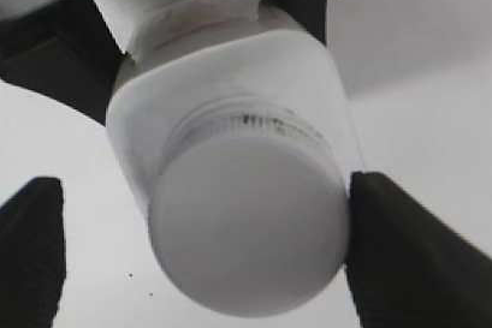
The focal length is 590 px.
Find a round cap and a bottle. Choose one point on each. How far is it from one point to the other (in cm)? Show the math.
Round cap: at (249, 226), depth ~ 11.6 cm
Bottle: at (230, 129), depth ~ 11.4 cm
Gap across the image ~ 2.0 cm
Depth gap = 11.6 - 11.4 = 0.2 cm
Straight-line distance = sqrt(gap across the image**2 + depth gap**2) = sqrt(2.0**2 + 0.2**2) = 2.0 cm
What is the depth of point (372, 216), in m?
0.105
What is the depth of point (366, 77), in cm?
23.6
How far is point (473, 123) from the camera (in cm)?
24.1
